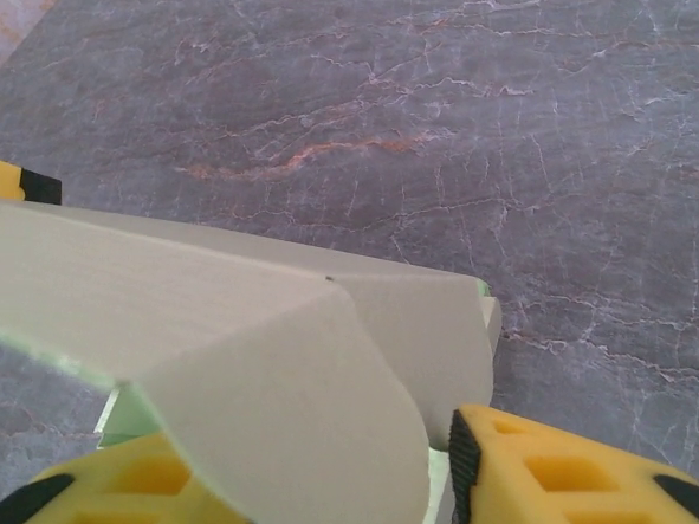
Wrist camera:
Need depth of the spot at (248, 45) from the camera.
about 0.343 m

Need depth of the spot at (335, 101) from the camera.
about 0.284 m

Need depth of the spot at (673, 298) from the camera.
about 0.172 m

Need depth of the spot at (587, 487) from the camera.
about 0.068 m

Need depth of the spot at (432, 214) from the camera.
about 0.227 m

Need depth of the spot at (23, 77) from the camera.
about 0.477 m

